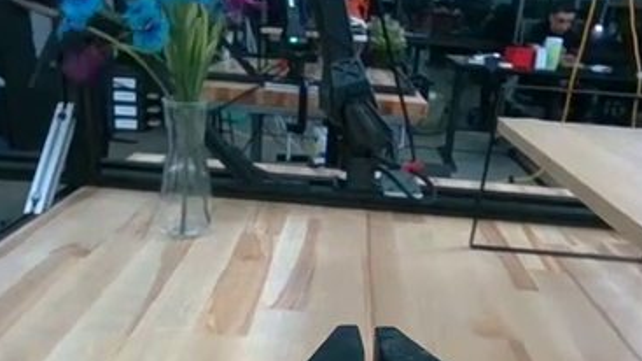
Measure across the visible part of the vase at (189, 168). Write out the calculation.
True size ≈ 4.7 cm
Opposite edges: (163, 168), (207, 168)
Size in pixels = 207 - 163 = 44 px
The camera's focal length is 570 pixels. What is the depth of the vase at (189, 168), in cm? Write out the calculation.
Distance = focal length × true size / size in pixels = 570 × 4.7 / 44 = 60.9 cm
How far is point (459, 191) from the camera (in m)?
0.773
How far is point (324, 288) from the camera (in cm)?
53.7
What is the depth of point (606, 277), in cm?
60.6
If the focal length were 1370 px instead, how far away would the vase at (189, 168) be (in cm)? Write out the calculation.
Distance = focal length × true size / size in pixels = 1370 × 4.7 / 44 = 146.3 cm
